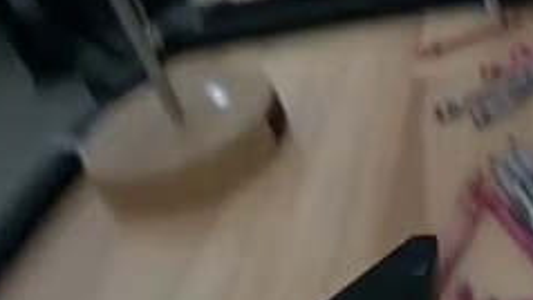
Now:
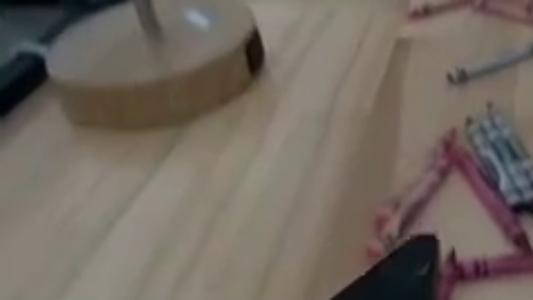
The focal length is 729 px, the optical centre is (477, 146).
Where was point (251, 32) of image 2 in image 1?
[270, 98]
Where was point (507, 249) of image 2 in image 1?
out of view
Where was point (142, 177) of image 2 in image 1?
[186, 262]
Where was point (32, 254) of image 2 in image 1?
out of view
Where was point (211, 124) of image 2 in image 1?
[245, 197]
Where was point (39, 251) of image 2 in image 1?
out of view
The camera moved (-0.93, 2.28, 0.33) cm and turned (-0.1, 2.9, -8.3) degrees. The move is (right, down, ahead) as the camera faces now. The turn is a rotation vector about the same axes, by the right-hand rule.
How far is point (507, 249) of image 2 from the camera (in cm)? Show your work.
Match in image 1: out of view, so can't triangulate
Depth ≈ 35.5 cm
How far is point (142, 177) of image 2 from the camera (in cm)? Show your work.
Match in image 1: (186, 262)
Lens distortion: small
Without the rotation = (186, 262) rotated by (0.1, -2.9, 8.3) degrees = (128, 216)
Shift in y = 216 - 177 = 39 px
Pixels from centre = 216 - 146 = 70 px
Depth = (focal length · move down - pixels from centre · move ahead) / shift = (729 · 2.28 - 70 · 0.33) / 39 = (1662.12 - 23.1) / 39 = 1639.02 / 39 = 42.0 cm
